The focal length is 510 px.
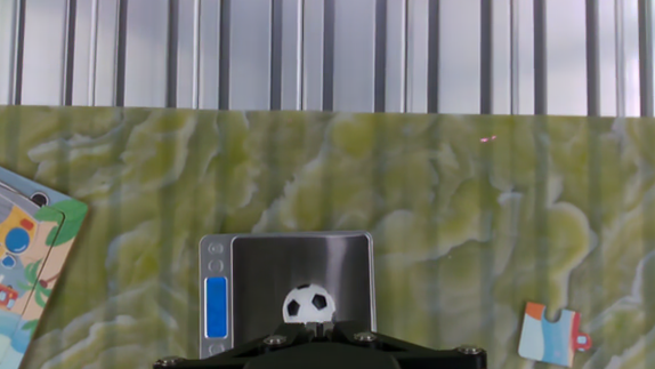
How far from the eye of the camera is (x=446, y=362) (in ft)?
0.421

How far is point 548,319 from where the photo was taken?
38.8 cm

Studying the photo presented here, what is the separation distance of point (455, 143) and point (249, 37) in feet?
0.594

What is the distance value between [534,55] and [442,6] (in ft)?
0.266

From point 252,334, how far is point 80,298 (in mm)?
136

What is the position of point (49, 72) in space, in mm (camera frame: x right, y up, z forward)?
(-218, 88, 407)

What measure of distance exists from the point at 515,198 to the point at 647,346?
0.485ft

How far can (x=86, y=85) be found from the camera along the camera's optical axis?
40.6cm

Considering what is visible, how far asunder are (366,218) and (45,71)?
27.7 cm

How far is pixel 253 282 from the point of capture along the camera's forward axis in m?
0.380

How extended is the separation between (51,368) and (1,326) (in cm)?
5.0

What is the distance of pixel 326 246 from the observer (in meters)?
0.381

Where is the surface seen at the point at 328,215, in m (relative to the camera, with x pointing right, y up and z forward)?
(0.000, -0.024, 0.396)

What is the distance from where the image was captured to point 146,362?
1.273 ft

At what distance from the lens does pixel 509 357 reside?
0.386 m

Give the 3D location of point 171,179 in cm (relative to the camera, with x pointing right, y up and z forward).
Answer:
(-12.1, 0.3, 39.9)

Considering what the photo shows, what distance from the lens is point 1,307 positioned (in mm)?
387

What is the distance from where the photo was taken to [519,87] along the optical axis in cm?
40.4
